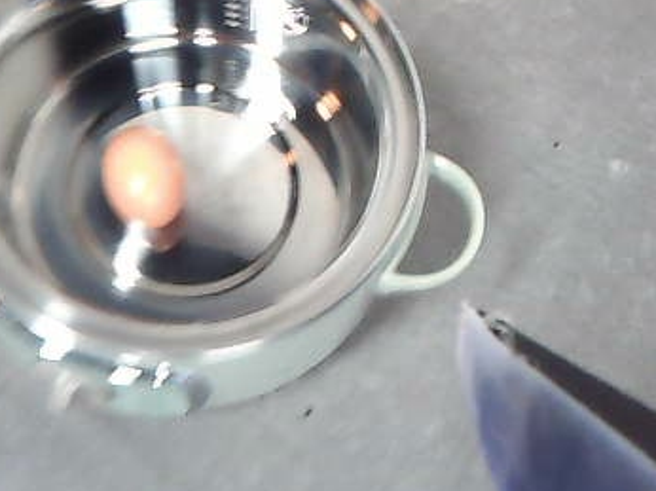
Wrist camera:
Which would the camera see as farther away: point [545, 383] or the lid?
This photo doesn't show any lid.
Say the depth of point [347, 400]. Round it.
Roughly 50 cm from the viewpoint.
